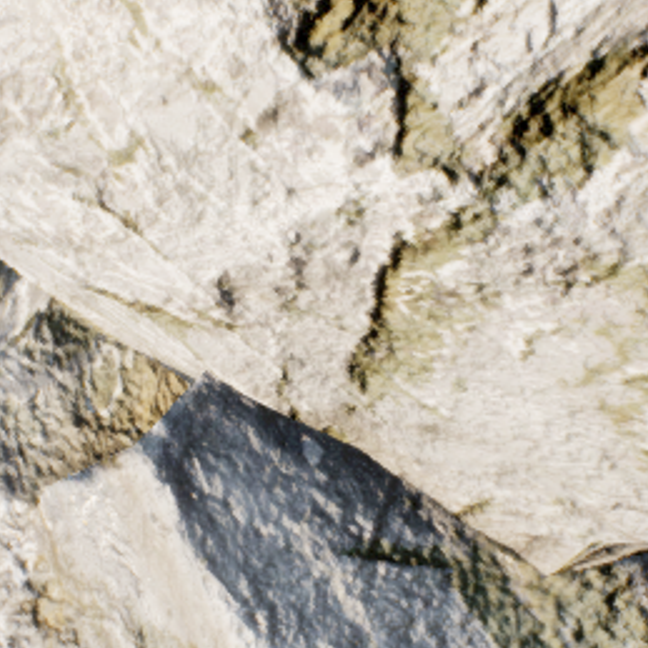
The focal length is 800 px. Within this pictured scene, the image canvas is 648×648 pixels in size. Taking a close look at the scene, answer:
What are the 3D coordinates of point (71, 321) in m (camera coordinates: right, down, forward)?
(-2.59, 0.01, 8.12)

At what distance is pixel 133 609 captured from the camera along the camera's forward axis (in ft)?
22.3

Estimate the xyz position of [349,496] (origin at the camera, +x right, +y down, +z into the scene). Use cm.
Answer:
(18, 135, 605)

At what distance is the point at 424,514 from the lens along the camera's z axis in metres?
5.96

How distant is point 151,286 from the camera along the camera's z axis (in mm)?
5627

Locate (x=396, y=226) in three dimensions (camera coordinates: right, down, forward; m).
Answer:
(0.33, -0.43, 3.84)

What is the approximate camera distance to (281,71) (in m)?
3.49

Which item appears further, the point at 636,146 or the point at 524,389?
the point at 524,389

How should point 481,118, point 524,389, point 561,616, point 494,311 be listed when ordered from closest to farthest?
point 481,118
point 494,311
point 524,389
point 561,616

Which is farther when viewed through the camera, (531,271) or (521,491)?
(521,491)

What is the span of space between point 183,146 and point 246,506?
9.77 feet

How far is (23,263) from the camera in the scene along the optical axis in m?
7.53

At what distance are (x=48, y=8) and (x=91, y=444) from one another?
4.64 meters

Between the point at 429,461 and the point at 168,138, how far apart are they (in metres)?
2.81

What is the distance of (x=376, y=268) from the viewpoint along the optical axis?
13.9 feet

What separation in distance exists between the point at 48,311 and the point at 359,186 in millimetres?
5486

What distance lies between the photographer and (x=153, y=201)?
4.77m

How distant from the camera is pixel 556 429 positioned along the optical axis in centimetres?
446

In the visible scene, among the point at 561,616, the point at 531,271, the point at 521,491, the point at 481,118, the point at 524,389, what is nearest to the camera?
the point at 481,118

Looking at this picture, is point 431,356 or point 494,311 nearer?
point 494,311

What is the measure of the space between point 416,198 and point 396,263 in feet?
1.92

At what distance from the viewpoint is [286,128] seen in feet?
12.2

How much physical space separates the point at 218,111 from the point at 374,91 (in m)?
0.84
